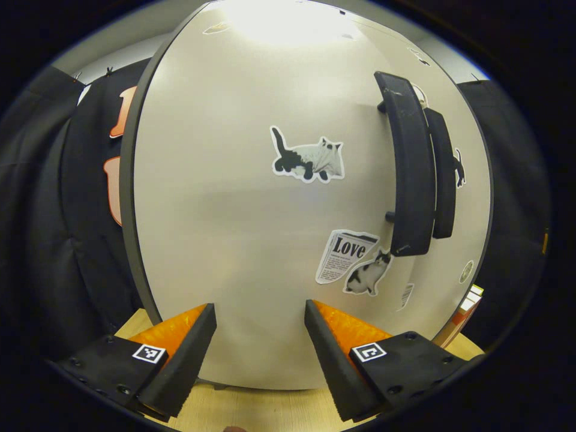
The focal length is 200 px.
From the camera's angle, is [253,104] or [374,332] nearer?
[374,332]

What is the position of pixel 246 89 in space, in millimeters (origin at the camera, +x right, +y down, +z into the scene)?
(-29, -118, 121)

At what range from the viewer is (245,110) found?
0.12 metres

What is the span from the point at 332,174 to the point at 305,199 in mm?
30

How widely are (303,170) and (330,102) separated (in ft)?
0.23

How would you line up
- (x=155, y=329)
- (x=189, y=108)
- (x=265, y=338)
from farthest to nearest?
(x=265, y=338), (x=189, y=108), (x=155, y=329)

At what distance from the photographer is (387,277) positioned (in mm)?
160

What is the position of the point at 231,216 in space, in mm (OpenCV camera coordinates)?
(-42, 0, 138)

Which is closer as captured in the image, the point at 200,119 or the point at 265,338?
the point at 200,119

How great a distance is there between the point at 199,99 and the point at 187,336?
20.0 centimetres

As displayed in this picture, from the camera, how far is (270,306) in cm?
15.4

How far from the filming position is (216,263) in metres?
0.14

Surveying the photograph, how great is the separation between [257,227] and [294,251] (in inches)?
1.39

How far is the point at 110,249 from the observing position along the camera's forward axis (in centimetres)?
49.2

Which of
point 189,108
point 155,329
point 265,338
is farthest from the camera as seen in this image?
point 265,338

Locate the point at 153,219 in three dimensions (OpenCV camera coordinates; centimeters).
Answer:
(-11.2, 0.3, 13.3)

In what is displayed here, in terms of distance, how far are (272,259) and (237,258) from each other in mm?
28

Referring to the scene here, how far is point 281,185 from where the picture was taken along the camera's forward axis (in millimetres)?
137

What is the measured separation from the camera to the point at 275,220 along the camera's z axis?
5.54 inches

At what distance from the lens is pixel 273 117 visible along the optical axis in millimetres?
127

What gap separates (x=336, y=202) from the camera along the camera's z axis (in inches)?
5.59

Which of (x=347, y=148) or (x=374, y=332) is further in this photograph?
(x=347, y=148)

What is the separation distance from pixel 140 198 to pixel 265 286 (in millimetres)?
139
